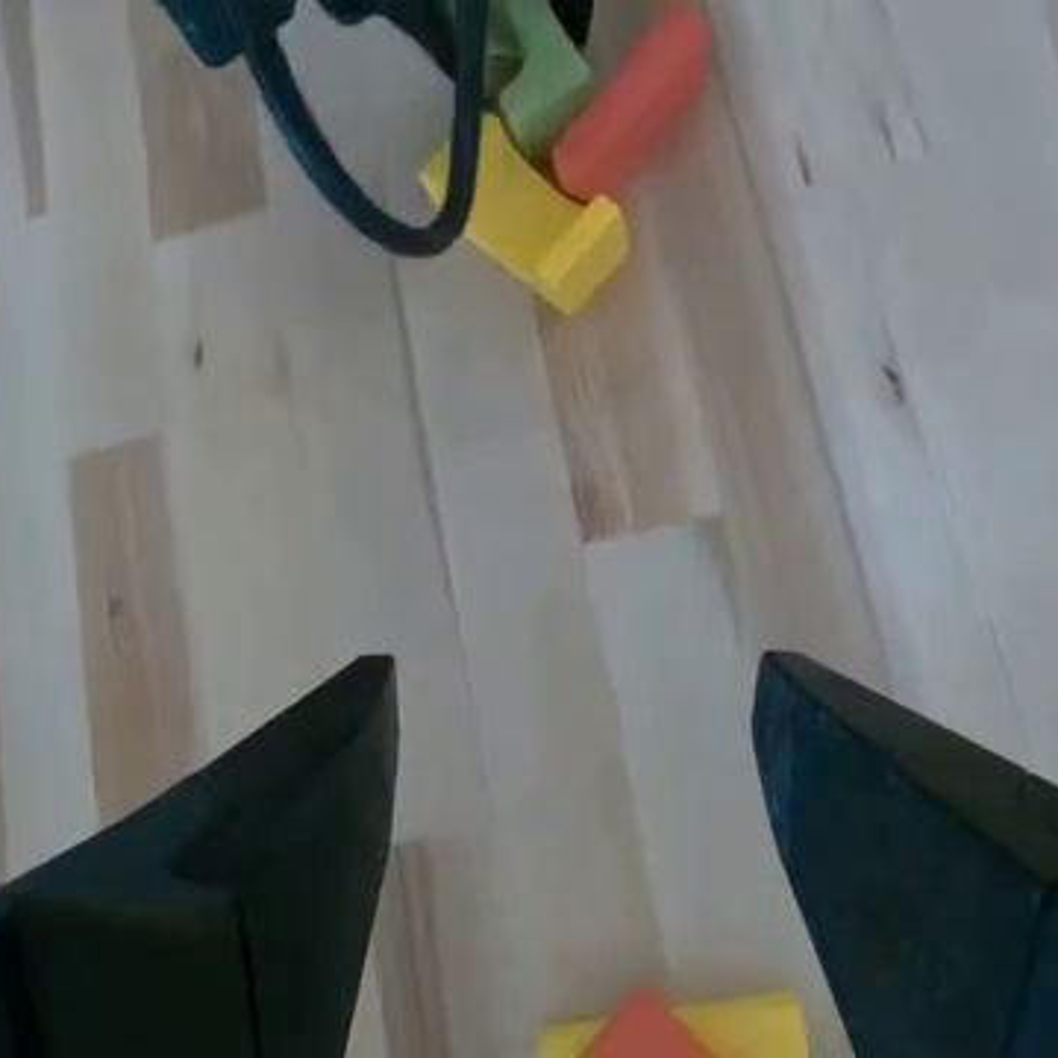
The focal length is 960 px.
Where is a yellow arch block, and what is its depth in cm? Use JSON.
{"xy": [556, 239], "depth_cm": 30.0}
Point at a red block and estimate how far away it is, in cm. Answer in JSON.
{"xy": [636, 113], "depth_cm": 29.1}
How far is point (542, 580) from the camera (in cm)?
29.9
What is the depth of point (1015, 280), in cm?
28.4
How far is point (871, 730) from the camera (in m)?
0.083
